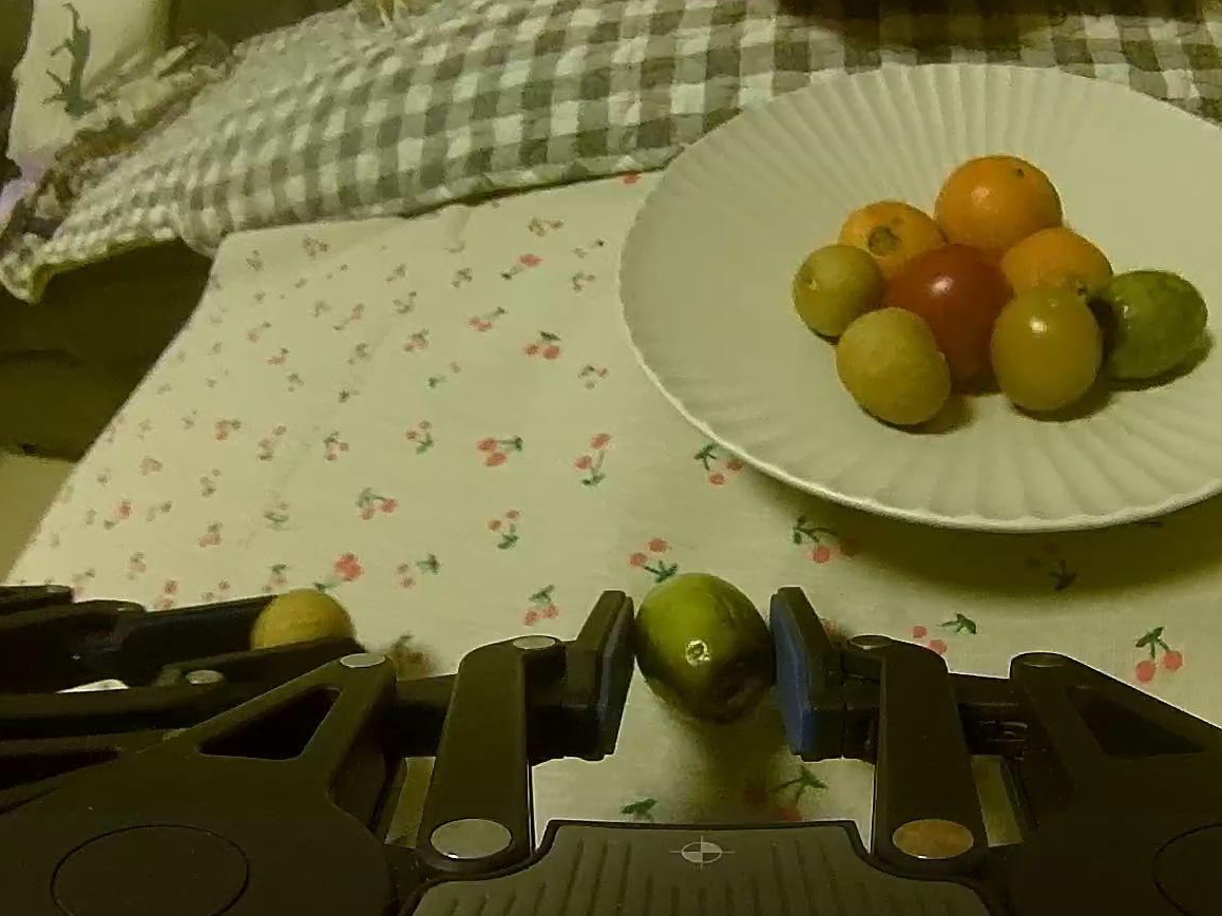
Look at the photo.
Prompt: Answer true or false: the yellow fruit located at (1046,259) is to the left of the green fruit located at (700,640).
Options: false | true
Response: false

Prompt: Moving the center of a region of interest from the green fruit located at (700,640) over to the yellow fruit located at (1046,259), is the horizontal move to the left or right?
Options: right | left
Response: right

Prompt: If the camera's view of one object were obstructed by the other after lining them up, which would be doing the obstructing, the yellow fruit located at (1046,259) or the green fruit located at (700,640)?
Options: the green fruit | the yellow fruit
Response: the green fruit

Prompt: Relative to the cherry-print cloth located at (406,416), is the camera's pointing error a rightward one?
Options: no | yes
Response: yes

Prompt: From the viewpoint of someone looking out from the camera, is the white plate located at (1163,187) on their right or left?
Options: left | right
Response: right

